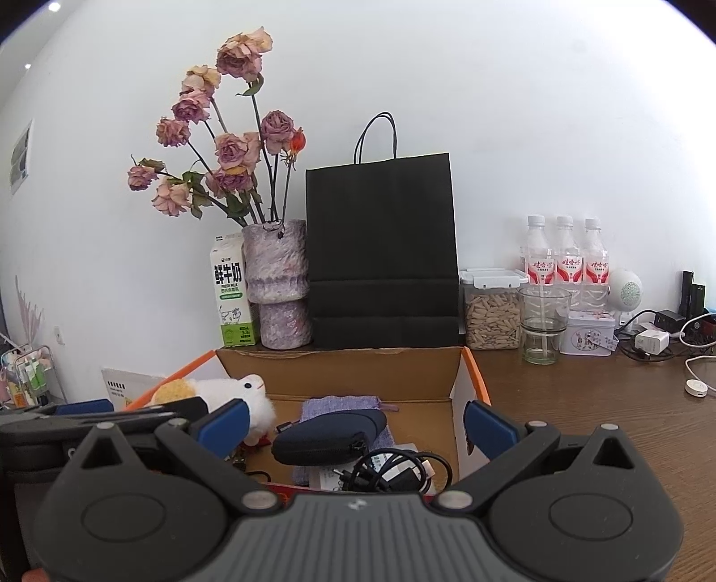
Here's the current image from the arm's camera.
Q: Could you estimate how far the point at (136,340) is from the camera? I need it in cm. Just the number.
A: 89.6
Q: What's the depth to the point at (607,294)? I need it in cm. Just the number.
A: 50.7
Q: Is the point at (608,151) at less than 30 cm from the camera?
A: no
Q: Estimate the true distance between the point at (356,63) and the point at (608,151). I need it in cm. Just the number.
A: 54.8
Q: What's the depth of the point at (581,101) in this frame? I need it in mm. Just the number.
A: 444
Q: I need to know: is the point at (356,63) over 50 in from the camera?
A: no
